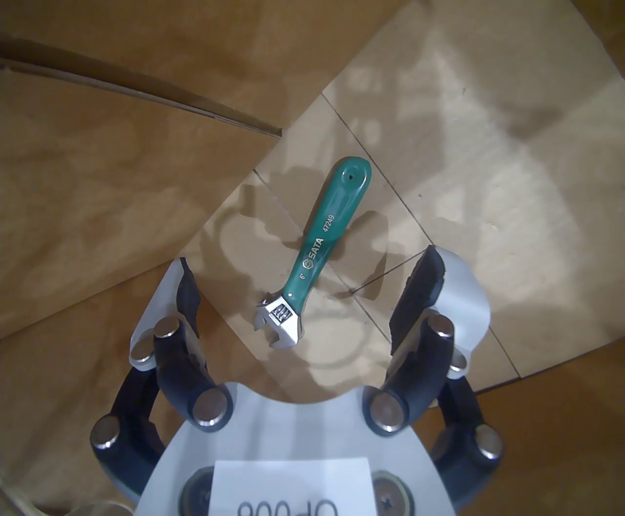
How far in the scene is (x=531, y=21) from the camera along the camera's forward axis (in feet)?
0.760
